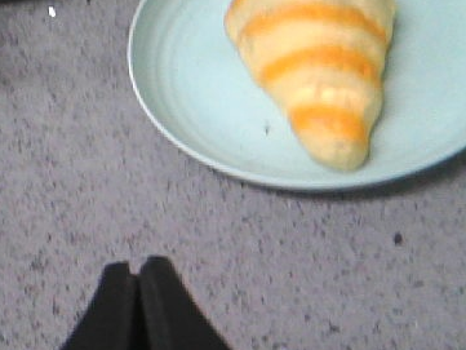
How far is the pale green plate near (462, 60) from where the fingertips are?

265 mm

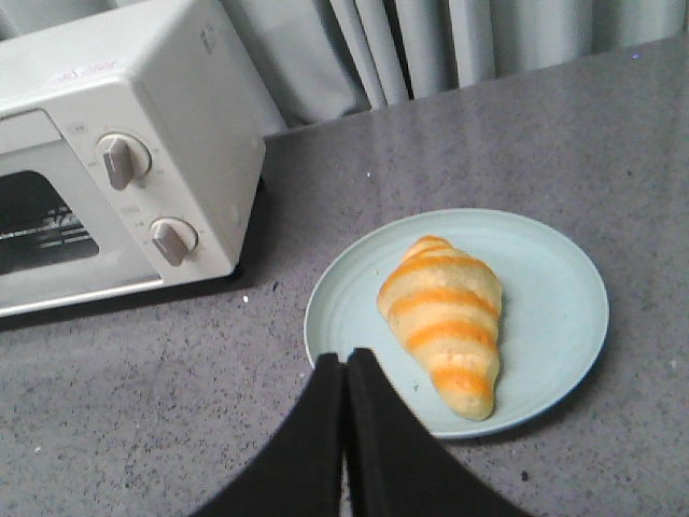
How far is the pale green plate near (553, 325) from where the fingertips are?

270 mm

